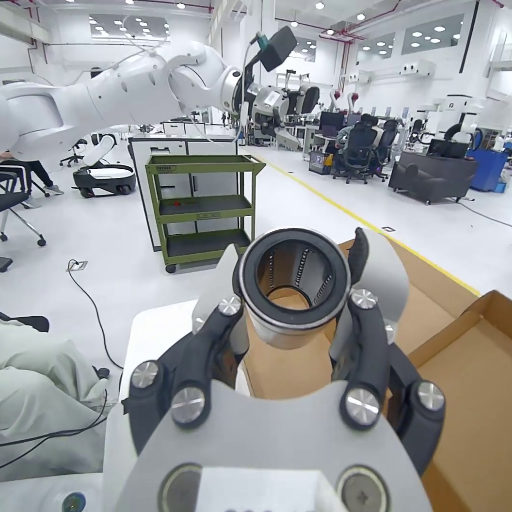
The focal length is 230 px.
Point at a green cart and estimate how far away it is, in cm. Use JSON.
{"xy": [203, 246], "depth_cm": 170.5}
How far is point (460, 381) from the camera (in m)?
0.319
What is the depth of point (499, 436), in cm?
25.9
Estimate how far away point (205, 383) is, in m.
0.063
